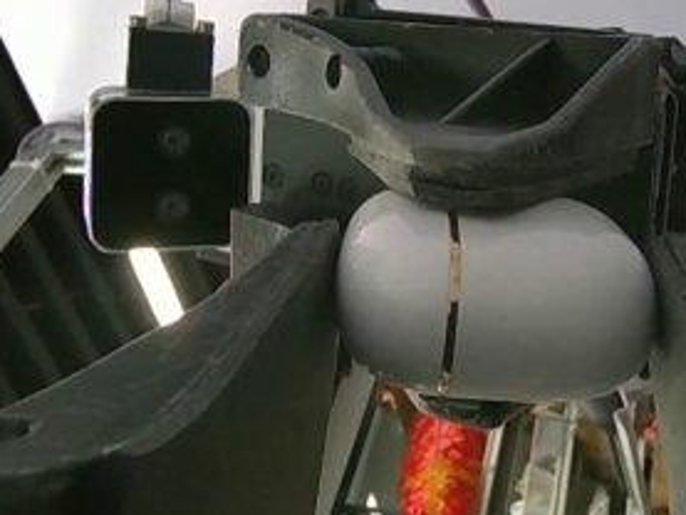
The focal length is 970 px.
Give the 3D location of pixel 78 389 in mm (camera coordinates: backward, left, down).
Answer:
(-89, 22, 11)

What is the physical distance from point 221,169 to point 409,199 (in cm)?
13.9

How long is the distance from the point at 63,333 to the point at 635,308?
3.386 meters

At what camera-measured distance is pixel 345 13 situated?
238mm

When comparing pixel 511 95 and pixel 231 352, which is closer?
pixel 231 352

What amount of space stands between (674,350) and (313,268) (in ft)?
0.150

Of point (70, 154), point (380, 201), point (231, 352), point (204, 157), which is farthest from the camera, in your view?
point (70, 154)

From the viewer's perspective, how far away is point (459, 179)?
13.4cm

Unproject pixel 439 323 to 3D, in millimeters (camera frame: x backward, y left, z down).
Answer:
(-126, -13, 8)

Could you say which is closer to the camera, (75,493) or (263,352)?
(75,493)

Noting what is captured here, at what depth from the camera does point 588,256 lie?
12.8cm

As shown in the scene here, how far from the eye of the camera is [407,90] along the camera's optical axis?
204 mm

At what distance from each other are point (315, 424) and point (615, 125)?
7.4 cm

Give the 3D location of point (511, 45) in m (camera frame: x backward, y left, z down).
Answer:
(-0.204, -0.036, -0.046)

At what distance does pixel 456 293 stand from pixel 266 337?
0.032 metres

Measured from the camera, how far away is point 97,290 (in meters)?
3.439

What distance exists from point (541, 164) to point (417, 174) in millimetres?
18

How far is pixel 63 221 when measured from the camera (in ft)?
10.524

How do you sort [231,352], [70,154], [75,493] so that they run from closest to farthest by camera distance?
[75,493] → [231,352] → [70,154]

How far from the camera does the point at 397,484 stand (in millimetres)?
4370

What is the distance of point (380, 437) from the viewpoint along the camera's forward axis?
4.757 m

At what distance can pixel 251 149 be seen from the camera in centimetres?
27.4
